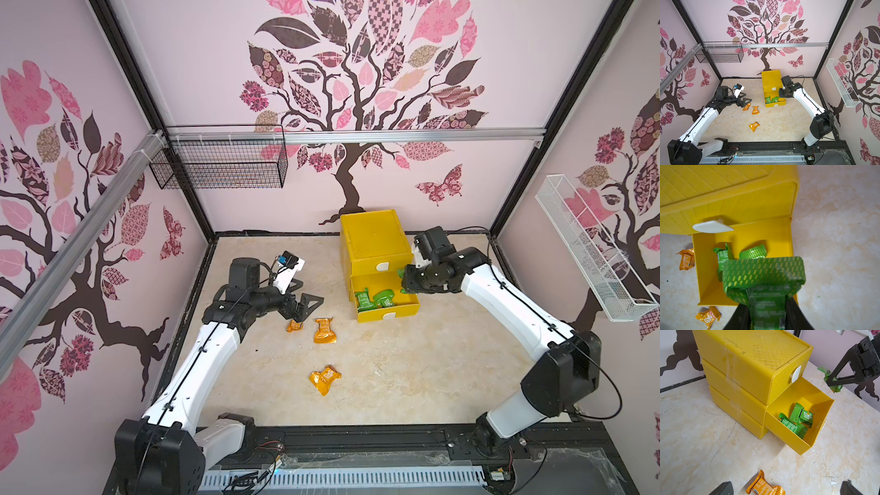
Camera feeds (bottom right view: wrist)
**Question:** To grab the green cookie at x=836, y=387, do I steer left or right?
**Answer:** Right

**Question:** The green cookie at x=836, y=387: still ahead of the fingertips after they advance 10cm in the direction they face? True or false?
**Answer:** True

